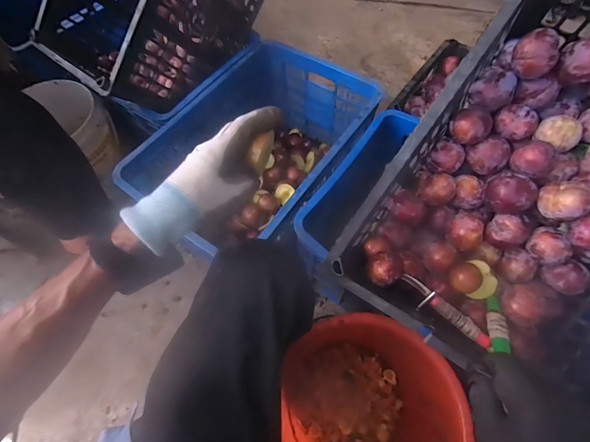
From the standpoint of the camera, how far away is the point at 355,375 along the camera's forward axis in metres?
0.687

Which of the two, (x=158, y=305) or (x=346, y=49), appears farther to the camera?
(x=346, y=49)

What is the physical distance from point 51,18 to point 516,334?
1.279m

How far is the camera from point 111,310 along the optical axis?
0.809 meters

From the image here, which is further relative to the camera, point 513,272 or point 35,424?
point 35,424

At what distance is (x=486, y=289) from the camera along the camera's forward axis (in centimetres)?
47.8

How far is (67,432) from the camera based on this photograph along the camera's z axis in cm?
70.2

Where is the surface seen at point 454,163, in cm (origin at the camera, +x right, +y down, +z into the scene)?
(25.6, -9.3, 47.8)

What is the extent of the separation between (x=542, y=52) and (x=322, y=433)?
30.56 inches

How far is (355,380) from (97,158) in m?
0.919

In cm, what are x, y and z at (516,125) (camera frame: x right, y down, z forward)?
(33.8, -14.7, 45.5)

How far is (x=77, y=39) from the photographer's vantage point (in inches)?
36.88

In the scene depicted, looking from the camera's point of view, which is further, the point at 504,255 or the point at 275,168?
the point at 275,168

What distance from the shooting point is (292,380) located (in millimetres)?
671

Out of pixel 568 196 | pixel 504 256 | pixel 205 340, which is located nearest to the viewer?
pixel 205 340

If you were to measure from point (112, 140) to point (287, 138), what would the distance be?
540 millimetres

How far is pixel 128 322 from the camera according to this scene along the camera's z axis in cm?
80.6

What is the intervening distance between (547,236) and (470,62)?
0.285 meters

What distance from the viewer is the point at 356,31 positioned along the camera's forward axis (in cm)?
137.8

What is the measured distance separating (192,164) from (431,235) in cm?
43.2

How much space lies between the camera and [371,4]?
1478 millimetres

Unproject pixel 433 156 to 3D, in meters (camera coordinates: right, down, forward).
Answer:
(0.228, -0.106, 0.490)

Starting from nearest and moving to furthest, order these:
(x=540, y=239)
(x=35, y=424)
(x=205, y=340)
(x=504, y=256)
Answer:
(x=205, y=340) < (x=540, y=239) < (x=504, y=256) < (x=35, y=424)
